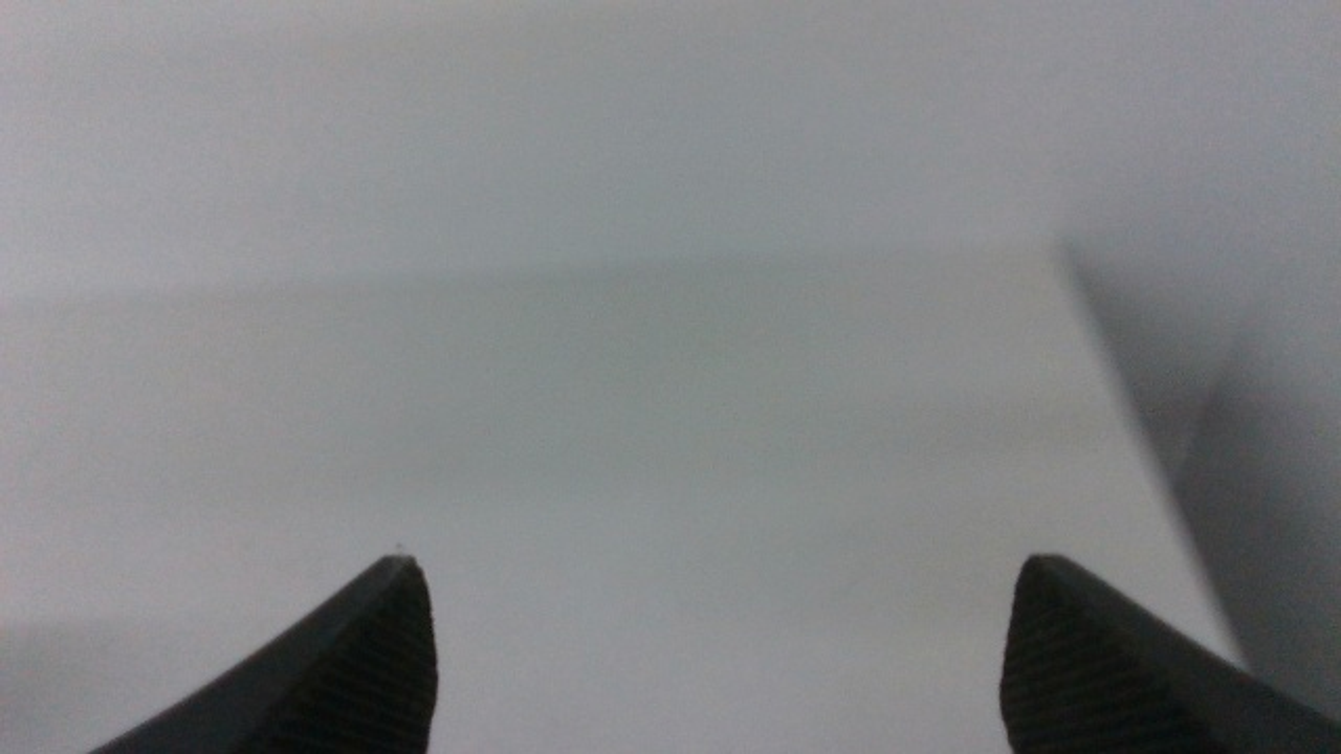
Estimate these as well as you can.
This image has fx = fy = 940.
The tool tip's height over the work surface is 25 centimeters.
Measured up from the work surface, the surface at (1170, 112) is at 8 centimeters.
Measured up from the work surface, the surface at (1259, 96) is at 9 centimeters.
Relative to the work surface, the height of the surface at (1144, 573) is 0 centimeters.
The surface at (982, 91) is 10 centimeters above the work surface.
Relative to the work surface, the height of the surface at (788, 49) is 14 centimeters.
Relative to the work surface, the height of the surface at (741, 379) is 0 centimeters.
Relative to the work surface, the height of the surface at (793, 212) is 4 centimeters.
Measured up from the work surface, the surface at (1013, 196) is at 3 centimeters.
